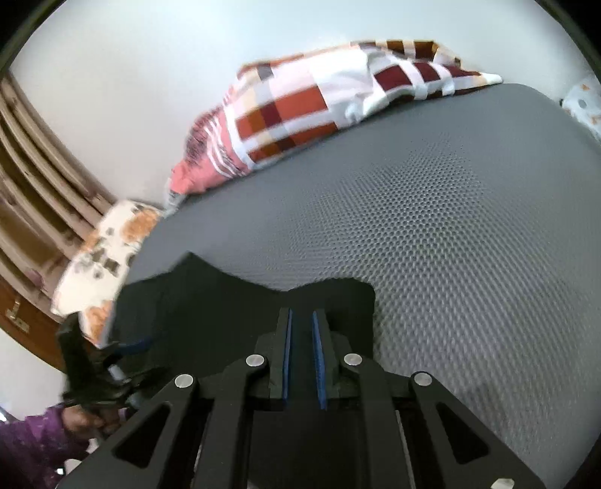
Point [310, 271] is how far from the camera?
Answer:
8.4 inches
Which is the more distant of point [340, 119] and point [373, 386]?
Answer:
point [340, 119]
How much distance separates the camera from point [274, 147]?
Answer:
14.4 inches
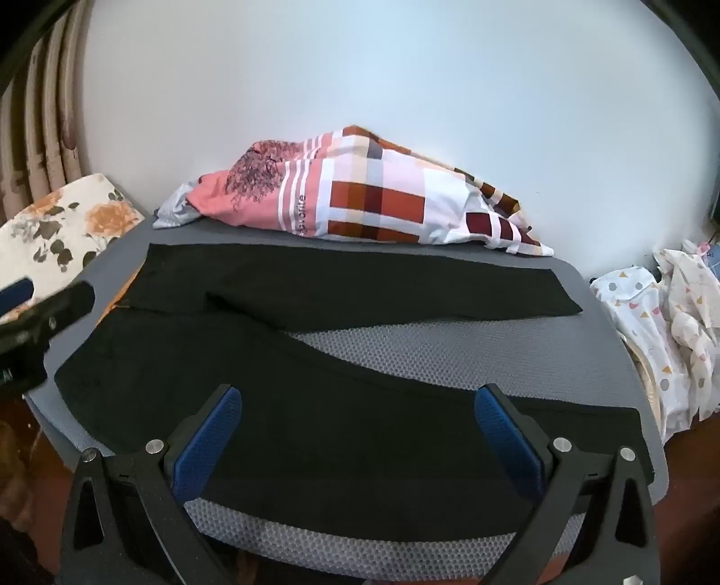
Point [249, 369] is how far from the camera?
Answer:
10.9 inches
Which is the more distant of point [394, 540] and point [414, 250]?
Answer:
point [414, 250]
How much distance separates the camera from point [418, 381]?
Answer:
11.1 inches
